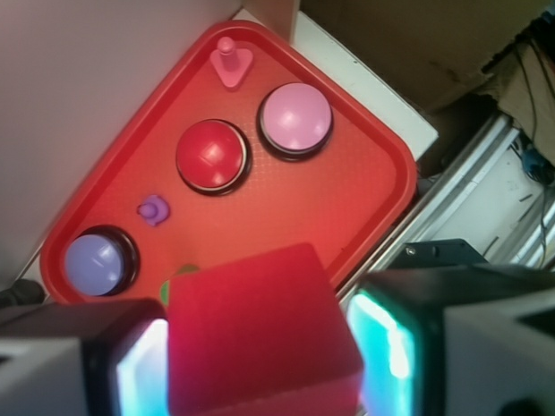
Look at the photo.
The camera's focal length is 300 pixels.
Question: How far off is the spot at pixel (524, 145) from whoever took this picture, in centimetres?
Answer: around 35 centimetres

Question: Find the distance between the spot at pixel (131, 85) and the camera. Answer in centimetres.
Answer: around 30 centimetres

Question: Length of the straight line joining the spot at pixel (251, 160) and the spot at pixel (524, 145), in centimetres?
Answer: around 34 centimetres

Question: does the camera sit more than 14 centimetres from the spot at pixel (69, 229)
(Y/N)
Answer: Y

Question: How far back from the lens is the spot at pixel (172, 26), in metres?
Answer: around 0.28 metres

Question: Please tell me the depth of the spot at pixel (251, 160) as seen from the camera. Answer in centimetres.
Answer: around 34 centimetres

